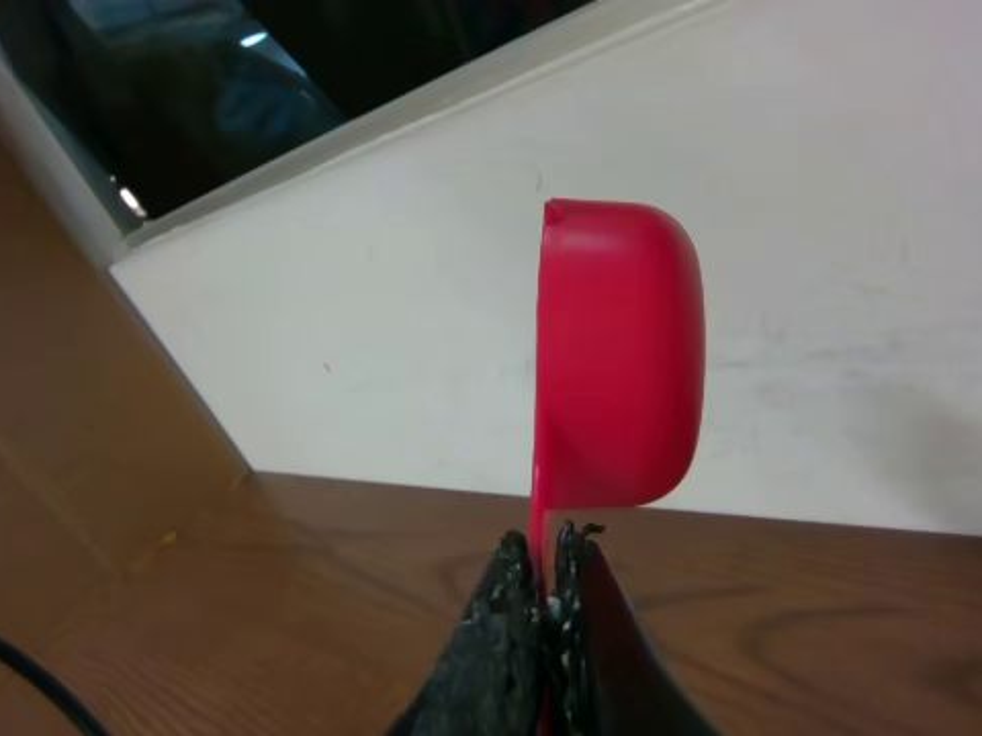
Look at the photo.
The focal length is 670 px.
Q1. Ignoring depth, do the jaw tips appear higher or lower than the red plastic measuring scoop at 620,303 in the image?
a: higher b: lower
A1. b

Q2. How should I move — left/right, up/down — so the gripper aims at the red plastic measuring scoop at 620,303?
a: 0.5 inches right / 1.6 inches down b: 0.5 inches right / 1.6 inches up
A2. b

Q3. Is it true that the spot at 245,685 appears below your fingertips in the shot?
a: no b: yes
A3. b

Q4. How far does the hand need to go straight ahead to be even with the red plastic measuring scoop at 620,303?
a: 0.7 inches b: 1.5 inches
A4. a

